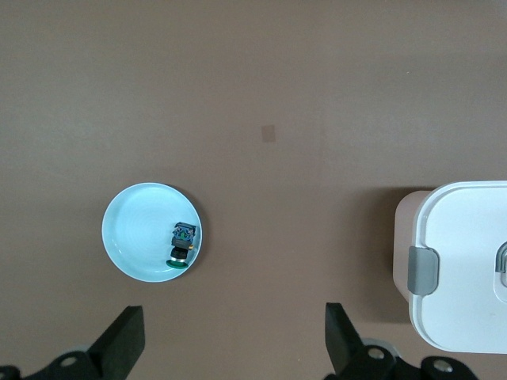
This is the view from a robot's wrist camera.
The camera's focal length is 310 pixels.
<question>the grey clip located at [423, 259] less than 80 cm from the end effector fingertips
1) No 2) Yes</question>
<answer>2) Yes</answer>
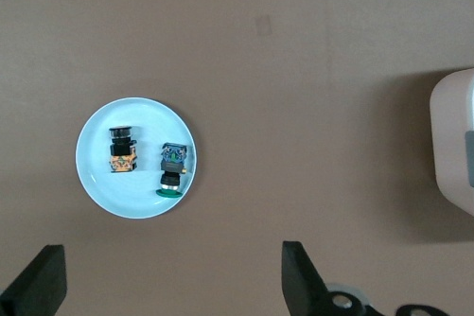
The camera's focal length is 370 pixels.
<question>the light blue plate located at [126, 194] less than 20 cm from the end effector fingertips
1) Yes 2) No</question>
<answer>2) No</answer>
